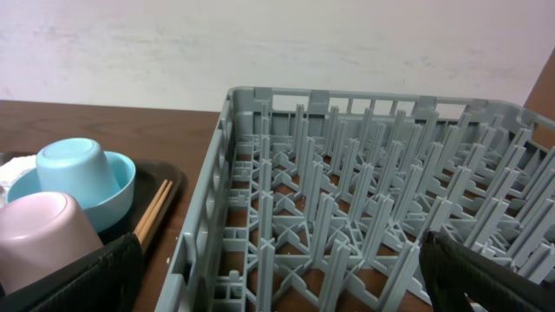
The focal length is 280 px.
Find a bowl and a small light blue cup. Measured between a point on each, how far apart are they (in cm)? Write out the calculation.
Bowl: at (105, 213), depth ≈ 28.5 cm
Small light blue cup: at (74, 170), depth ≈ 26.6 cm
Offset across the image ≈ 4.9 cm
Depth offset = 28.5 - 26.6 = 1.9 cm
Total distance = √(offset across the image² + depth offset²) = √(4.9² + 1.9²) = 5.3 cm
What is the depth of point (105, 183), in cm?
29.7
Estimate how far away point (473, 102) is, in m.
0.458
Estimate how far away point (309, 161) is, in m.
0.345
